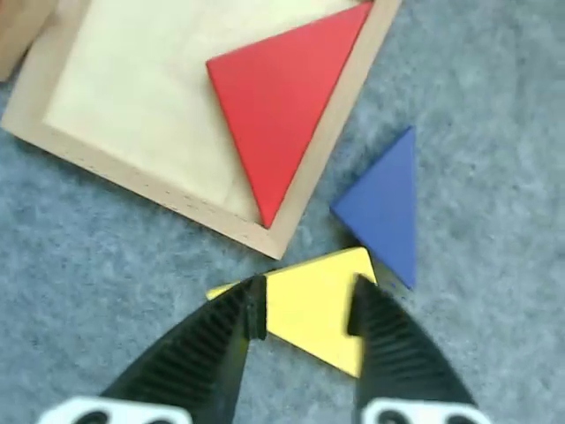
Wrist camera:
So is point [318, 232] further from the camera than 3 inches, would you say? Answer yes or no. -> Yes.
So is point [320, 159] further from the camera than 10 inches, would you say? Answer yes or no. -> No.
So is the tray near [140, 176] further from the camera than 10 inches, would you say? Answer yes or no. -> No.
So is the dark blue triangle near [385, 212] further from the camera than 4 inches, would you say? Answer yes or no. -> Yes.
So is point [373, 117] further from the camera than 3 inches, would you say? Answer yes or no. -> Yes.
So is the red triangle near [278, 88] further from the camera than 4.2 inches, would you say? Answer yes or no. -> Yes.
